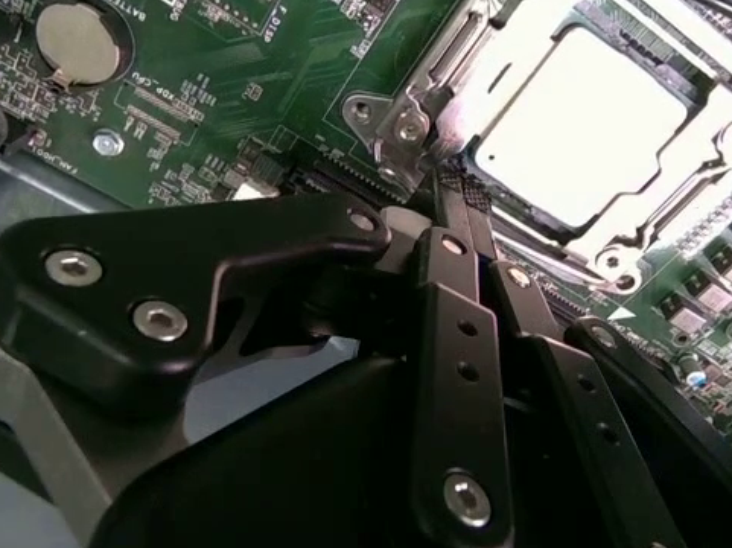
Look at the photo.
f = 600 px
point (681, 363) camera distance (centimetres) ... 19.2
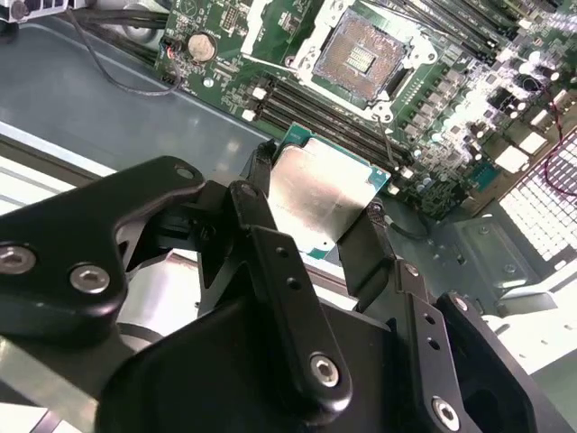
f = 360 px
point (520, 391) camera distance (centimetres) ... 8.5
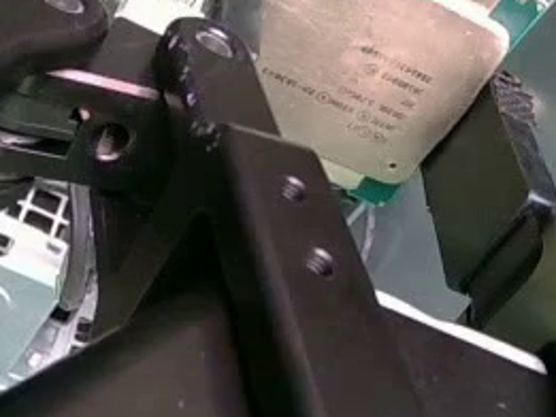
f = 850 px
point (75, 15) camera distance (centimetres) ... 10.3
